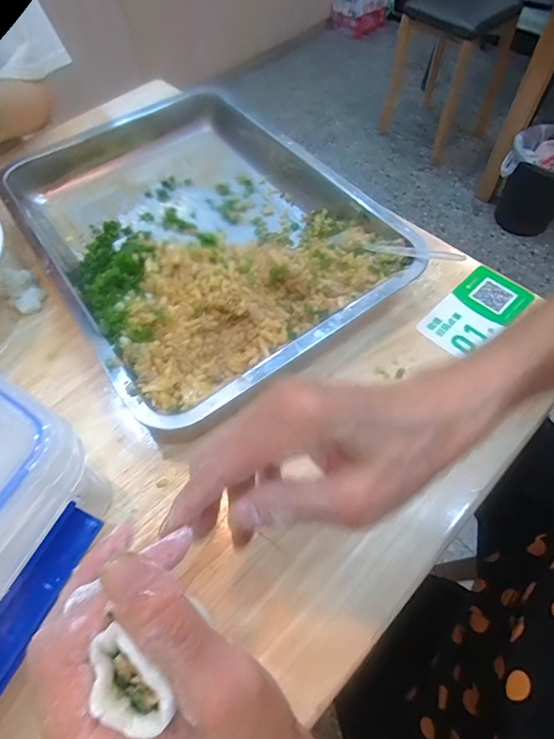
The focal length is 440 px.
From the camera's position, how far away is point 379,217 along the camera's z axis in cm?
40.9

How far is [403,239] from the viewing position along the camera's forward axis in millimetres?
392

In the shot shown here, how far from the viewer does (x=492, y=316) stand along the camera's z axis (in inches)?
15.67

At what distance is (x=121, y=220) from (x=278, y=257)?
22.2 centimetres

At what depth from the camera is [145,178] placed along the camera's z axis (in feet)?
1.70

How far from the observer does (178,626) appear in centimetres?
15.1

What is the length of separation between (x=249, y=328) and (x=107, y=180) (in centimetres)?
30.3

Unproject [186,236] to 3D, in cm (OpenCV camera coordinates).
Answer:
(-9.7, -14.2, 46.0)

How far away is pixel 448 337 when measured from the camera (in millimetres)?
393

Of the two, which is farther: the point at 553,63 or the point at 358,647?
the point at 553,63

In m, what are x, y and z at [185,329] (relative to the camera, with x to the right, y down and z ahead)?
(-0.077, -0.034, 0.365)

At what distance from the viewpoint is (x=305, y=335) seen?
349 mm

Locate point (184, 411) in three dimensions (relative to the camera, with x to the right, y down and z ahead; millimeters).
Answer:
(-68, 31, 322)

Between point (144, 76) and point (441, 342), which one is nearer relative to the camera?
point (441, 342)

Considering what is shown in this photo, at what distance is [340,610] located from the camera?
28.7 cm

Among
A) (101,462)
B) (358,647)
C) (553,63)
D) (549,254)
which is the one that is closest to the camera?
(358,647)

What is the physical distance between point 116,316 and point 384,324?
23.5 cm

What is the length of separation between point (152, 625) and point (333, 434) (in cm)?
9.8

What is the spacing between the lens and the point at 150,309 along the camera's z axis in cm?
35.8

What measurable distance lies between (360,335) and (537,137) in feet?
4.36

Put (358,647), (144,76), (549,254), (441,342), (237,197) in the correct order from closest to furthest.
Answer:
1. (358,647)
2. (441,342)
3. (237,197)
4. (549,254)
5. (144,76)

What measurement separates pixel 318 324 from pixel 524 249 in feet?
4.50

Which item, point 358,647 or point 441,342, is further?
point 441,342
